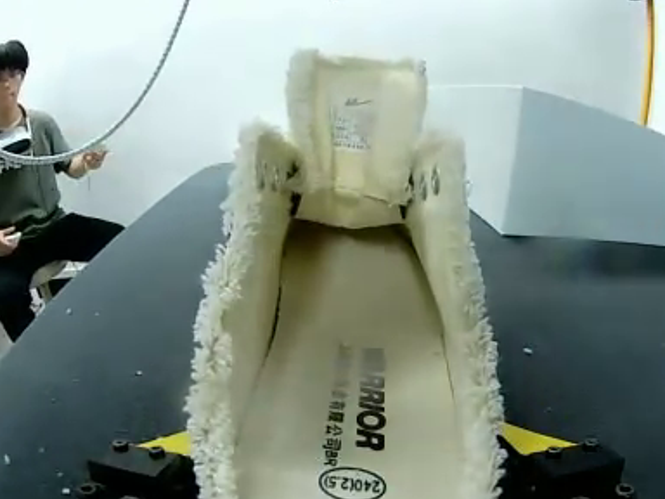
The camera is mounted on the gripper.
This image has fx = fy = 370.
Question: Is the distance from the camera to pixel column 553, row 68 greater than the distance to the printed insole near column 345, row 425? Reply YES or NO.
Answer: YES

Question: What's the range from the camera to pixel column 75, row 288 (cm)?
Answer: 23.2

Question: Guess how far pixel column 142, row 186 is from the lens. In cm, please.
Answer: 150.0

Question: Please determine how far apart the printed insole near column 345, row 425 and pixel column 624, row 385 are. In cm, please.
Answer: 15.2

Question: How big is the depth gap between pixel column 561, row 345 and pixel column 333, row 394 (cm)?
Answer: 6.2

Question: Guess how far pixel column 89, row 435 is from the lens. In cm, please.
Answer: 11.4

